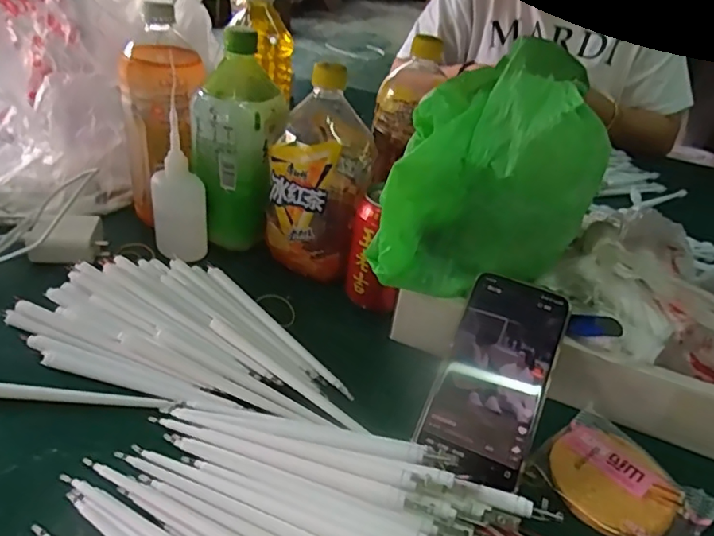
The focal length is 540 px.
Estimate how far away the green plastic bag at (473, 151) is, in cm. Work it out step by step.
Opposite edges: (522, 37), (522, 281)
Real size across the view ≈ 18.7 cm
Size in the image = 281 − 37 = 244 px
Distance = focal length × real size / size in the image = 540 × 18.7 / 244 = 41.4 cm
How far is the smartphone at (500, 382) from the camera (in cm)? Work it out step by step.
Opposite edges: (526, 283), (461, 474)
Real size across the view ≈ 15.0 cm
Size in the image = √((526 − 461)² + (474 − 283)²) = 202 px
Distance = focal length × real size / size in the image = 540 × 15.0 / 202 = 40.1 cm
